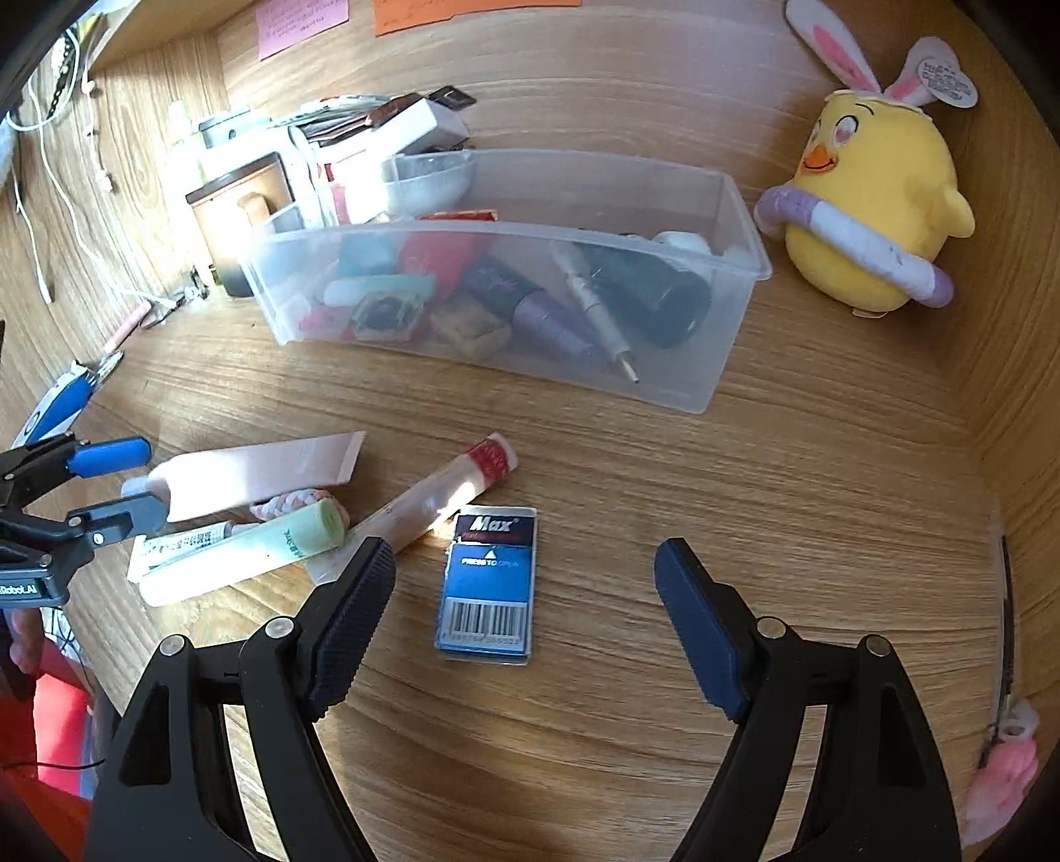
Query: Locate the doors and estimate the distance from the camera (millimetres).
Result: Not in this picture
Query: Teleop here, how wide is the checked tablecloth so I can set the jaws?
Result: No checked tablecloth in this image
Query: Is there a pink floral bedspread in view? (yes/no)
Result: No
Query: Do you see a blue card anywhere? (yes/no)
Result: Yes
